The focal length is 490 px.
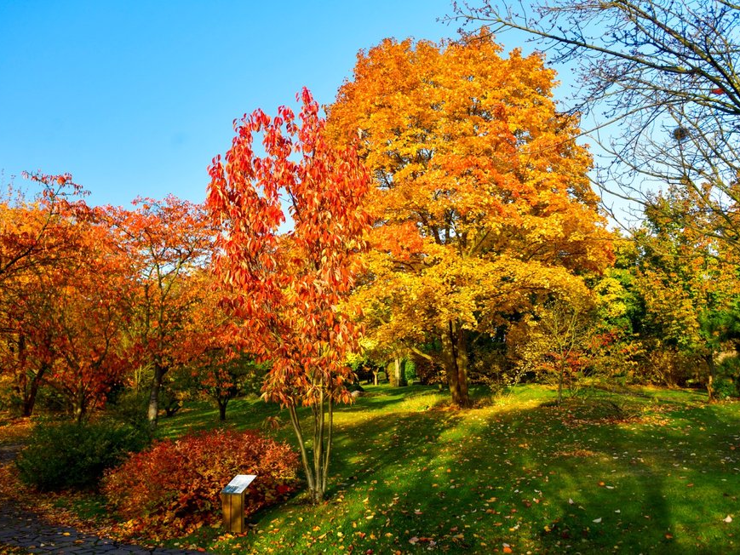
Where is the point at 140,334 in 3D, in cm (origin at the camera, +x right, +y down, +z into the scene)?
(-826, 206, 1771)

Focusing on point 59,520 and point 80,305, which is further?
point 80,305

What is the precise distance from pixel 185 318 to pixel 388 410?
9.02 meters

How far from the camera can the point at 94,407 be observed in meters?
15.1

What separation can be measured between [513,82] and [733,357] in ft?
45.9

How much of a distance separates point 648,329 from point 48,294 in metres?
28.5

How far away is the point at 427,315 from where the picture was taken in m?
15.7

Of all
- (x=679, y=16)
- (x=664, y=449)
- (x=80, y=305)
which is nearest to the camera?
(x=679, y=16)

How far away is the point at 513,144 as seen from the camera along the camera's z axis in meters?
16.0

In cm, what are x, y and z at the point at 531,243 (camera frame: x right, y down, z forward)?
(563, -117, 1696)

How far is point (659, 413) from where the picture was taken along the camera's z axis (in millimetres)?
15046

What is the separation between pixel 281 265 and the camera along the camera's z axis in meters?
8.51

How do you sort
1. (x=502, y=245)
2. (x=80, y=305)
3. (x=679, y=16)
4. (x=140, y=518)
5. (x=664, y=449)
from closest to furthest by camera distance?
1. (x=679, y=16)
2. (x=140, y=518)
3. (x=664, y=449)
4. (x=80, y=305)
5. (x=502, y=245)

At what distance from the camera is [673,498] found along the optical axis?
7385 millimetres

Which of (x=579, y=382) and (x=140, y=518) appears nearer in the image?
(x=140, y=518)

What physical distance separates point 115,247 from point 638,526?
1618 cm

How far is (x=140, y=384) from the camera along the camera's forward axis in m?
20.6

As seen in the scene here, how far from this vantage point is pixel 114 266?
15.6 meters

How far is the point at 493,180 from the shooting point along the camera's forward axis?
1535 cm

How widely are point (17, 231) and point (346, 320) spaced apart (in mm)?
9647

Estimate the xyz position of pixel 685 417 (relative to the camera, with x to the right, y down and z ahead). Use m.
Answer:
(9.42, 4.17, 14.46)

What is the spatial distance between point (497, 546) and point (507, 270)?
9631mm

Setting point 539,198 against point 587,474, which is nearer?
point 587,474
